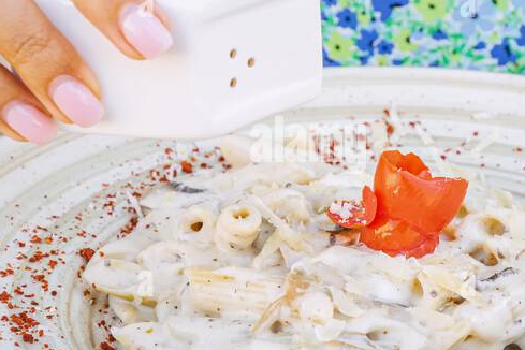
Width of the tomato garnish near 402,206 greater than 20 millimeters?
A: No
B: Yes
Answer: B
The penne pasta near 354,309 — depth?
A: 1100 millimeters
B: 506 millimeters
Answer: B
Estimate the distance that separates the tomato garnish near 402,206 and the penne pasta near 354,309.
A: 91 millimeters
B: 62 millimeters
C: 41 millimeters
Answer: C
